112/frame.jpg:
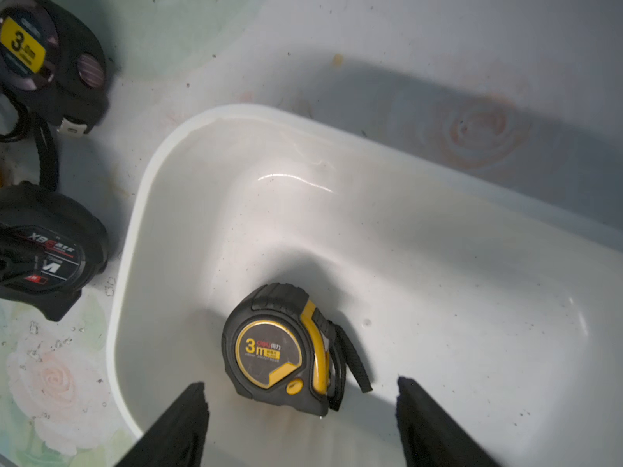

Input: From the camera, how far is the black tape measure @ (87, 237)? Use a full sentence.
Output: By my estimate, the black tape measure @ (87, 237) is 16.0 centimetres from the camera.
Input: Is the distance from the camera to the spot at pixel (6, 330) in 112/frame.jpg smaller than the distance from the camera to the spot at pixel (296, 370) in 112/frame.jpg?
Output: no
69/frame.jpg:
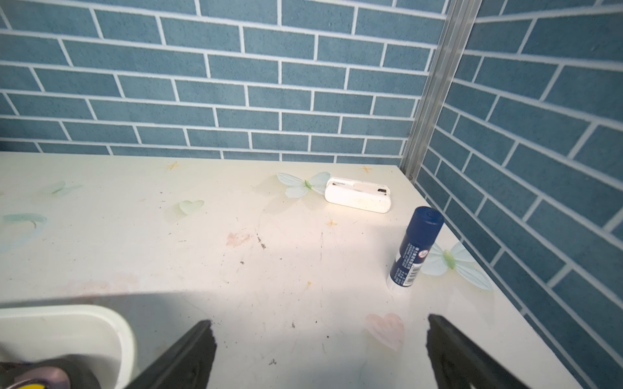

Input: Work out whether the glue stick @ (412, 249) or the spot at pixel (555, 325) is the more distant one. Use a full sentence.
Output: Depth comparison of the glue stick @ (412, 249) and the spot at pixel (555, 325): the farther is the spot at pixel (555, 325).
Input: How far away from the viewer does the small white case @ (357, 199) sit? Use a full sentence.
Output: The picture puts the small white case @ (357, 199) at a depth of 34.1 centimetres.
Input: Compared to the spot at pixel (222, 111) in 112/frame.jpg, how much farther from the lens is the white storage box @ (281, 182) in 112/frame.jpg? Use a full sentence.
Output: The distance from the camera to the white storage box @ (281, 182) in 112/frame.jpg exceeds that to the spot at pixel (222, 111) in 112/frame.jpg by 6.3 centimetres.
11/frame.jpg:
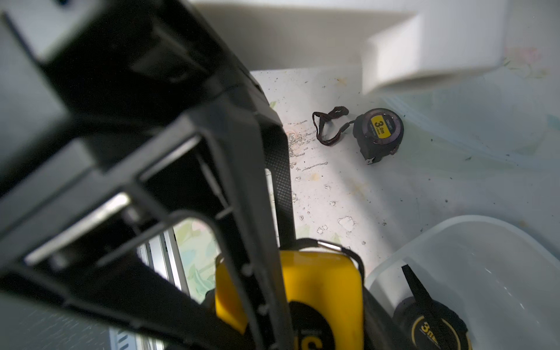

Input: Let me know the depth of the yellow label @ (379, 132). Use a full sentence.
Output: The depth of the yellow label @ (379, 132) is 25.7 centimetres.
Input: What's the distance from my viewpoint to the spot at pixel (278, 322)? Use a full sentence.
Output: The estimated depth of the spot at pixel (278, 322) from the camera is 5.2 centimetres.
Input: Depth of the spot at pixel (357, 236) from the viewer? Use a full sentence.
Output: The distance from the camera to the spot at pixel (357, 236) is 25.8 centimetres.
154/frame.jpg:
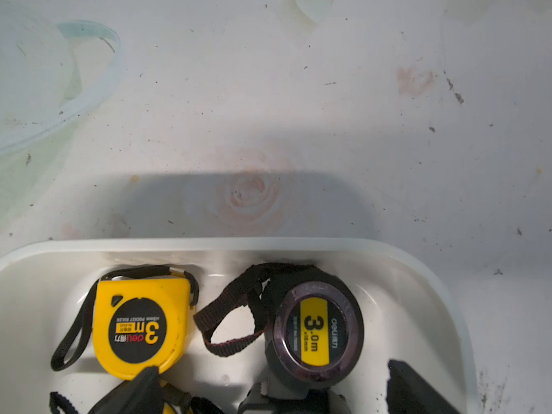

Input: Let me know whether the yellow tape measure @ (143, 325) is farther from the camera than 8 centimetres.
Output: yes
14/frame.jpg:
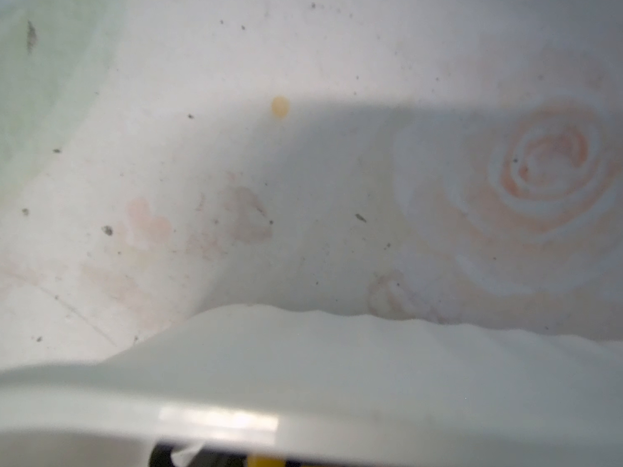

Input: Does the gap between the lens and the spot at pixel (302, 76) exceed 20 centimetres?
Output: no
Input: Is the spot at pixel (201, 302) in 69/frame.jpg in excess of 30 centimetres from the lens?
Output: no
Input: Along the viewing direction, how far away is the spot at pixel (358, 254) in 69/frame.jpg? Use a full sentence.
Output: The z-distance from the camera to the spot at pixel (358, 254) in 69/frame.jpg is 27.7 centimetres.
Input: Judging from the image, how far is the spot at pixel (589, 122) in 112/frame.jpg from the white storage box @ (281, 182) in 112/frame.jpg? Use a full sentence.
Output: As the crow flies, the spot at pixel (589, 122) in 112/frame.jpg to the white storage box @ (281, 182) in 112/frame.jpg is 16.2 centimetres.
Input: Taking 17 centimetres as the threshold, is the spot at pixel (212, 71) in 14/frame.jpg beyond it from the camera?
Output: no
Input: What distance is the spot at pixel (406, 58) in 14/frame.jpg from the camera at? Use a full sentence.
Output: The spot at pixel (406, 58) in 14/frame.jpg appears at a camera distance of 8.5 centimetres.
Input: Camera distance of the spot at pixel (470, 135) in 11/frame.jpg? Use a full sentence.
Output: The depth of the spot at pixel (470, 135) in 11/frame.jpg is 26.2 centimetres.
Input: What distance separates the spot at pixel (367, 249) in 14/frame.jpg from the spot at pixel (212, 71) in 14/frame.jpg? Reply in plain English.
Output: Straight-line distance, the spot at pixel (367, 249) in 14/frame.jpg to the spot at pixel (212, 71) in 14/frame.jpg: 7.3 centimetres.
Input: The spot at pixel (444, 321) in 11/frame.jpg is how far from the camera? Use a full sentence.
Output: The spot at pixel (444, 321) in 11/frame.jpg appears at a camera distance of 18.2 centimetres.
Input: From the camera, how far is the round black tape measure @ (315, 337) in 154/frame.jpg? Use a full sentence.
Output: The estimated depth of the round black tape measure @ (315, 337) in 154/frame.jpg from the camera is 15.1 centimetres.
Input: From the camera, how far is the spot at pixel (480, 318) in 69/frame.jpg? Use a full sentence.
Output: The picture puts the spot at pixel (480, 318) in 69/frame.jpg at a depth of 22.4 centimetres.
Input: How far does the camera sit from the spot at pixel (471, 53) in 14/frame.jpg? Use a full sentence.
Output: Looking through the camera, the spot at pixel (471, 53) in 14/frame.jpg is about 8.2 centimetres away.
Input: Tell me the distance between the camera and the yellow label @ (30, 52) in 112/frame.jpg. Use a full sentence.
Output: Relative to the camera, the yellow label @ (30, 52) in 112/frame.jpg sits at a depth of 14.1 centimetres.
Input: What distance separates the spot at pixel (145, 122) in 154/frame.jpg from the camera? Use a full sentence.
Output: Seen from the camera, the spot at pixel (145, 122) in 154/frame.jpg lies at a depth of 21.3 centimetres.
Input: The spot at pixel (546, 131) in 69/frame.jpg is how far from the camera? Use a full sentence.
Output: Measured from the camera, the spot at pixel (546, 131) in 69/frame.jpg is 26.3 centimetres away.
